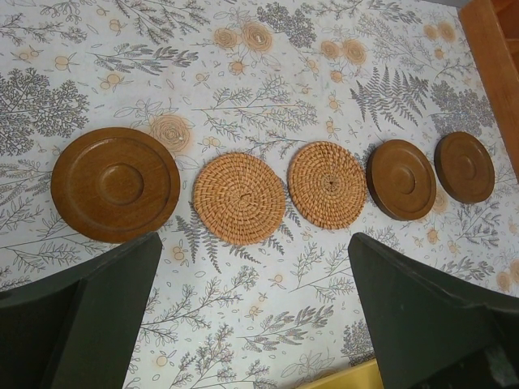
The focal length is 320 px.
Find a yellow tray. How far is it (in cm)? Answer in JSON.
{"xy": [362, 376], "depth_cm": 34.0}
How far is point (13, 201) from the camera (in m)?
0.264
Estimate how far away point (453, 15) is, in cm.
54.5
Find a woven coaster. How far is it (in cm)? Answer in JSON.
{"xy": [238, 196], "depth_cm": 33.1}
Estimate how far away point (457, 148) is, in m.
0.462
